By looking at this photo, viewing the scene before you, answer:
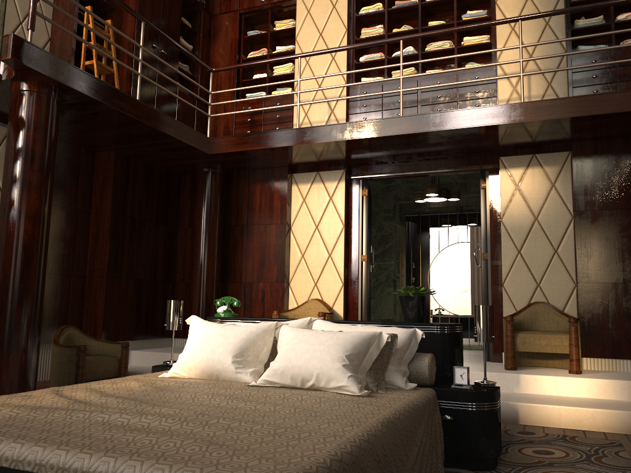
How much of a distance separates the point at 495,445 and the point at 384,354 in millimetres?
664

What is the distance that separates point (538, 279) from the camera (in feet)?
15.6

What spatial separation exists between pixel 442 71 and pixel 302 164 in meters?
1.71

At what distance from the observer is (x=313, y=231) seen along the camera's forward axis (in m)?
5.63

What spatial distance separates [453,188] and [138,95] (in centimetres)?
393

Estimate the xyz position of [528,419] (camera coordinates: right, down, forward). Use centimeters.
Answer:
(139, 119, 357)

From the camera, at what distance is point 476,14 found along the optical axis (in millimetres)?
5446

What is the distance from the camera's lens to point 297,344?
7.80 feet

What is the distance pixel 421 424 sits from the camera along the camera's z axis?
7.07 ft

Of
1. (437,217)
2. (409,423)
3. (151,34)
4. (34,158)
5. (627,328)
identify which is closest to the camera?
(409,423)

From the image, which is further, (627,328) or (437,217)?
(437,217)

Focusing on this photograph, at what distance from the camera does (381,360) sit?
8.06 feet

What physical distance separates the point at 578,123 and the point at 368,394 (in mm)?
3144

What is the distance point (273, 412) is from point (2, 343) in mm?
2454

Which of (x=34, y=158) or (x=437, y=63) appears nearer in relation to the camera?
(x=34, y=158)

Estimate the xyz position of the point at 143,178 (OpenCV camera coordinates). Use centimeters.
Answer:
(-177, -59, 563)

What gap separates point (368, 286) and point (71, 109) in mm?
3272

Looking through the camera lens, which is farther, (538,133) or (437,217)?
(437,217)

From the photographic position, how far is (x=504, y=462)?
2.65m

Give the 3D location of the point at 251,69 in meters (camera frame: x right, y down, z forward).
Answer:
(-0.77, -2.01, 6.59)

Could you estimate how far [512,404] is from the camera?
3.61m

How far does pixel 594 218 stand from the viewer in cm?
457

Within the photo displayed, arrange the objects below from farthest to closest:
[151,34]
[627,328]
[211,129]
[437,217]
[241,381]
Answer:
[437,217] > [211,129] > [151,34] > [627,328] > [241,381]
